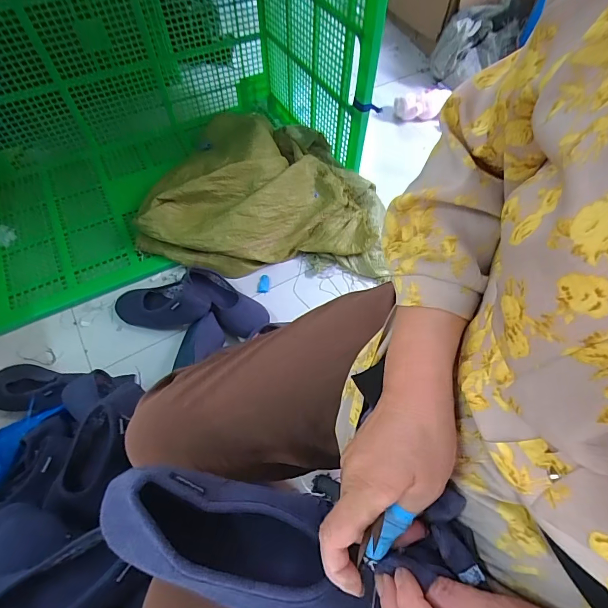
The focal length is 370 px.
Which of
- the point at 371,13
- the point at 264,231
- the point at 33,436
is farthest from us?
the point at 264,231

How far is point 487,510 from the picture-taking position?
0.841 feet

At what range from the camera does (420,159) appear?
4.401 feet

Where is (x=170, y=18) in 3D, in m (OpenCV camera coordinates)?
(-0.377, -0.808, 1.051)

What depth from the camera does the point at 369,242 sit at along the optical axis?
96.0cm

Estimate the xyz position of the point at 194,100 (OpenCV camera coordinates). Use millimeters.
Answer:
(-370, -689, 1254)

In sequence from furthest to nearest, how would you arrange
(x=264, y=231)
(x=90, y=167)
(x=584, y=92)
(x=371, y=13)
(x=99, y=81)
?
(x=90, y=167), (x=99, y=81), (x=264, y=231), (x=371, y=13), (x=584, y=92)

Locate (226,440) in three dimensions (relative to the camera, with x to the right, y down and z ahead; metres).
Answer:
(-0.069, 0.120, 0.328)

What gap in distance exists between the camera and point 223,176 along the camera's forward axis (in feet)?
3.102

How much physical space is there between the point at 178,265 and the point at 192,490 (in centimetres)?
80.5

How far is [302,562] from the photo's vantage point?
0.917 ft

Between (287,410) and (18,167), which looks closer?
(287,410)

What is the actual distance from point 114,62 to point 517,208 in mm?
1236

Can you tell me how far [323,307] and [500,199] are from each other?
0.662 ft

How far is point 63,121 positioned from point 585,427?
4.554 ft

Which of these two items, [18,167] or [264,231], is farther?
[18,167]

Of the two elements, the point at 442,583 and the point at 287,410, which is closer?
the point at 442,583

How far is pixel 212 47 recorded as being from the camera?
1.157 metres

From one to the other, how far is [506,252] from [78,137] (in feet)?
4.373

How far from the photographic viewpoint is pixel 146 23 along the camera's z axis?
1.047 m

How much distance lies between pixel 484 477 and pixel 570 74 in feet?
0.802

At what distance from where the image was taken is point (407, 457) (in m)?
0.237

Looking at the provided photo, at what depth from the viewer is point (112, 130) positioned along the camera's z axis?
1.179 m
